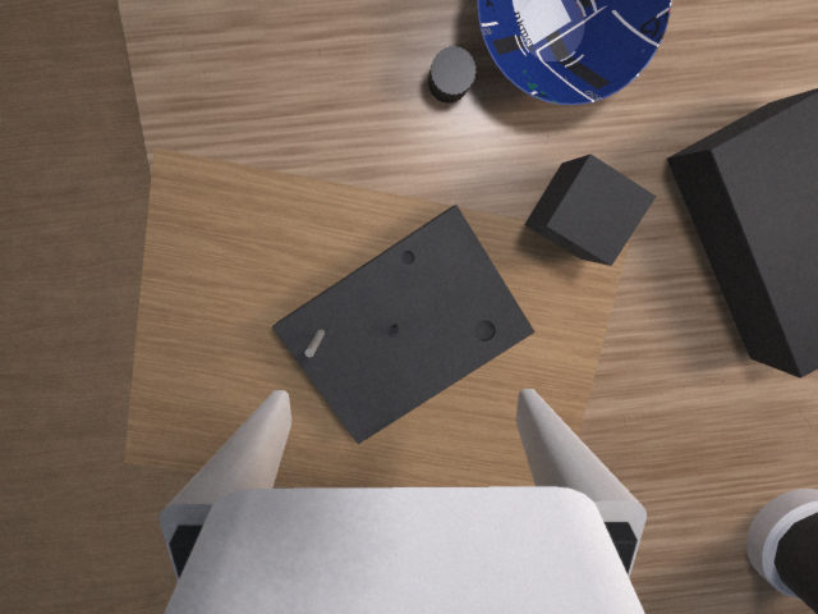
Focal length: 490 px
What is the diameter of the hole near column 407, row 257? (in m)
0.010 m.
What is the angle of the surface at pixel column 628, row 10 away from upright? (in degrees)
42 deg.
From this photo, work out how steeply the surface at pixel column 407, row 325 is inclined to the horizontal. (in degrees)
0 deg.
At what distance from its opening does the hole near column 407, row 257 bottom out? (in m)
0.004 m.
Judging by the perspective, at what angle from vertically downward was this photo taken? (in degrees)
11 deg.
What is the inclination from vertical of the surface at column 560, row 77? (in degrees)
43 deg.
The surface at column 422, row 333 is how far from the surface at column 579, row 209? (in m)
0.133 m.
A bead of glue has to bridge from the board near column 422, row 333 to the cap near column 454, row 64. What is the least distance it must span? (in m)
0.070 m.
